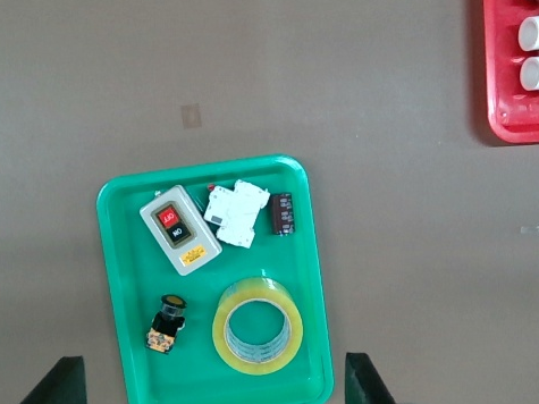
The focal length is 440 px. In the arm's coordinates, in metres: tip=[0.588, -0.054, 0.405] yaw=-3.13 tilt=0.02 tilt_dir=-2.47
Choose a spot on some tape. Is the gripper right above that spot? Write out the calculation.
Tape: at (250, 359)
Going straight down, the gripper lands at: (233, 224)
Offset right in the picture: about 0.018 m
Offset up in the picture: about -0.168 m
Picture right, in the arm's axes = (cos(yaw), sin(yaw)) = (cos(-3.13), sin(-3.13)) = (-1.000, -0.012)
Picture up, in the arm's axes = (-sin(yaw), cos(yaw)) = (0.012, -1.000)
Move = offset right * picture right + offset up * picture up = 0.018 * (-1.000, -0.012) + (-0.168) * (0.012, -1.000) = (-0.020, 0.168) m
New position = tip + move = (0.588, -0.054) + (-0.020, 0.168) = (0.568, 0.114) m
Length of the move = sqrt((-0.020)^2 + 0.168^2) = 0.169 m
Lined up (within 0.02 m)? 0.169 >= 0.02, so no
